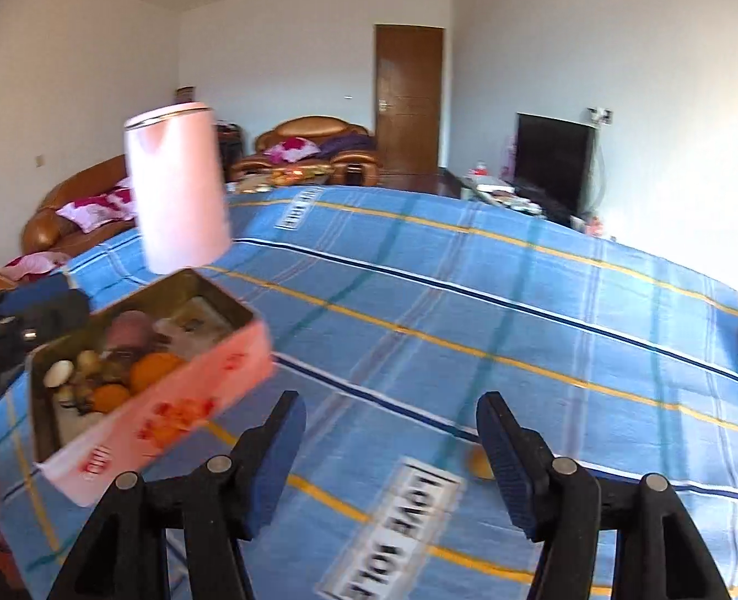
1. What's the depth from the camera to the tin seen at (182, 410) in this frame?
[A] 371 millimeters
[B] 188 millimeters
B
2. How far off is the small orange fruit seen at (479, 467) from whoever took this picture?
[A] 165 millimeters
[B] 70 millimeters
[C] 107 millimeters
A
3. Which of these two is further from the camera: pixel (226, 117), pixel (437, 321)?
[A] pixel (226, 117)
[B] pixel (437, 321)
A
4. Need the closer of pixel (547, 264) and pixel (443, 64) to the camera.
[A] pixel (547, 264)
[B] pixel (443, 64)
A
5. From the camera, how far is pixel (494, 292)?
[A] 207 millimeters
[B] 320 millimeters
B
